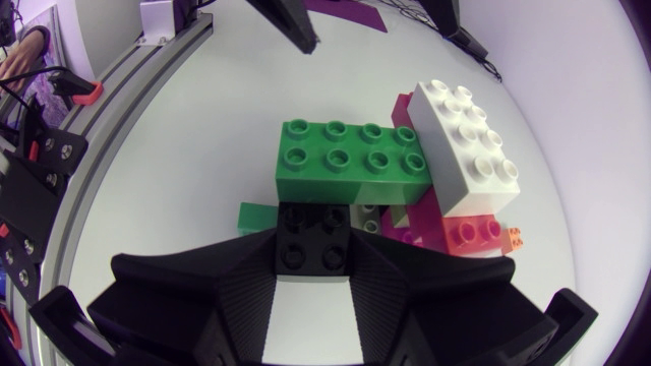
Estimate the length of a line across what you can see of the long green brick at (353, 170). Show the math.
True size: about 3.6 cm
Edge pixels: (352, 203), (355, 124)
Size in pixels = sqrt((355 - 352)^2 + (203 - 124)^2) = 79 px
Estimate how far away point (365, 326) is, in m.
0.067
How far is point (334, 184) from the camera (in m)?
0.090
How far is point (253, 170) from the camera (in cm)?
19.7
